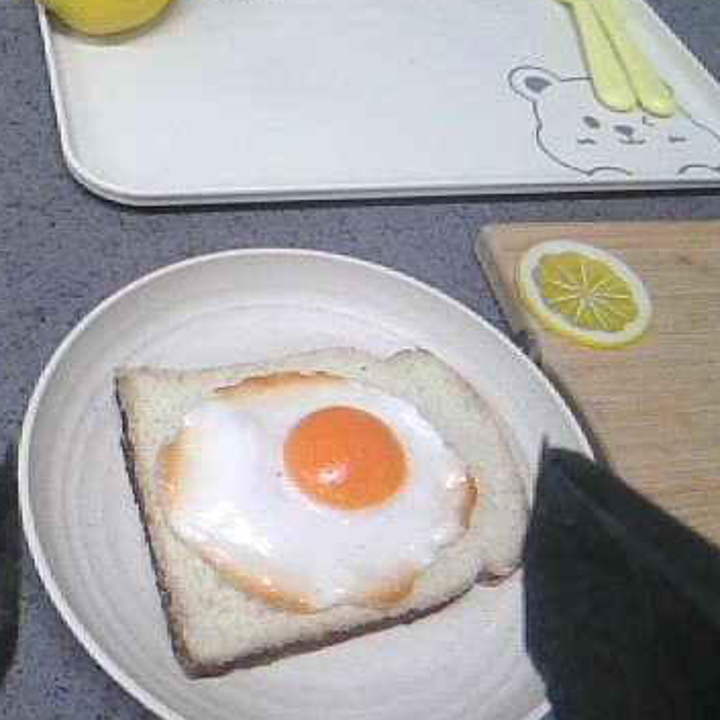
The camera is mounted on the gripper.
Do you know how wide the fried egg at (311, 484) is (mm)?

89 millimetres

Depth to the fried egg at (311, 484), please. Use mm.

327 millimetres

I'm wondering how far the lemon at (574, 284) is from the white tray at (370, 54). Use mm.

192 millimetres

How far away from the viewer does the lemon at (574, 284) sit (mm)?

433 millimetres

